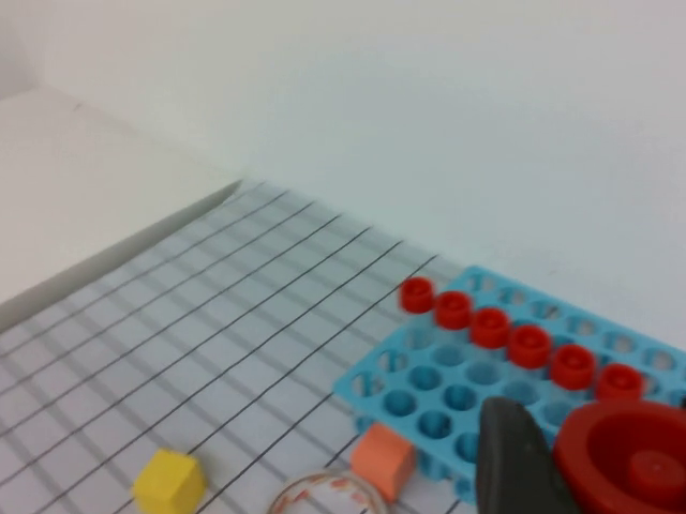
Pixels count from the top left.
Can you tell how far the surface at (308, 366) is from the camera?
24 inches
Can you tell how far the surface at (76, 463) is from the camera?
21 inches
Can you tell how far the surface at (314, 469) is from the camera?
20 inches
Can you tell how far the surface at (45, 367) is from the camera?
24 inches
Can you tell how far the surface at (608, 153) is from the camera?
21 inches
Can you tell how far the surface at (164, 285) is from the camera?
28 inches
